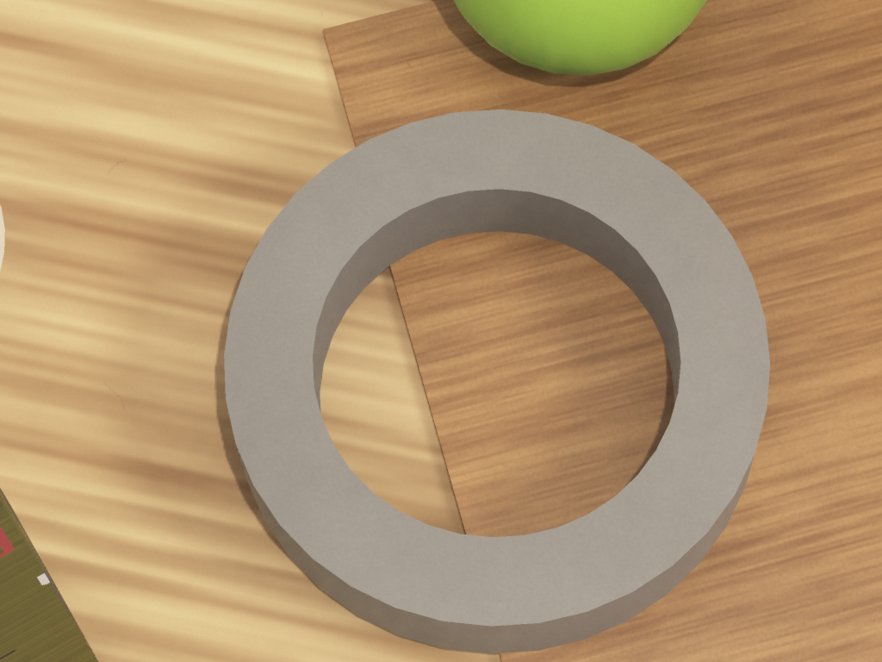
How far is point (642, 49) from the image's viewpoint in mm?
592

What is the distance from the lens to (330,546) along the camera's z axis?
56.1 centimetres

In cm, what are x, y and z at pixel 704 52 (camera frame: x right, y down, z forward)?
(5.9, -6.2, 62.3)

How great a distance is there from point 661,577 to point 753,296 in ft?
0.205

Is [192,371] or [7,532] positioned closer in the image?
[7,532]

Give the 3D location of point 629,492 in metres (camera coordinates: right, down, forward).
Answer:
(0.038, 0.033, 0.564)

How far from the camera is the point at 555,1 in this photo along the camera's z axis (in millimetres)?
577

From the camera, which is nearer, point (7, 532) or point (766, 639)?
point (7, 532)

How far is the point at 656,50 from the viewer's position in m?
0.598

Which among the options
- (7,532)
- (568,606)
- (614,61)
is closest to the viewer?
(7,532)

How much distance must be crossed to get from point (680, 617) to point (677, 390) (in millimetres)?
47

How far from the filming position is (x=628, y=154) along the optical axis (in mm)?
589

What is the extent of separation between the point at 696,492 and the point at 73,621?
12.7 cm

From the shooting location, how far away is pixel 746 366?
572 mm

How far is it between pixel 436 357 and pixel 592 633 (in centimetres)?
7.0

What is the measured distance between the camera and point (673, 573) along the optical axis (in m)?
0.567

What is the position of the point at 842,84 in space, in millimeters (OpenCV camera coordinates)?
(89, -55, 620)

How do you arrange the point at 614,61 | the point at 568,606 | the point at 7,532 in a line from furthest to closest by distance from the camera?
the point at 614,61
the point at 568,606
the point at 7,532

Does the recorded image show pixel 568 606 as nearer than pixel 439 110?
Yes

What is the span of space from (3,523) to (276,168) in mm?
163

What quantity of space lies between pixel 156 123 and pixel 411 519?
11.9 centimetres

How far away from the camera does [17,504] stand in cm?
59.4

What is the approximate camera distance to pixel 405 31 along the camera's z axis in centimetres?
62.6
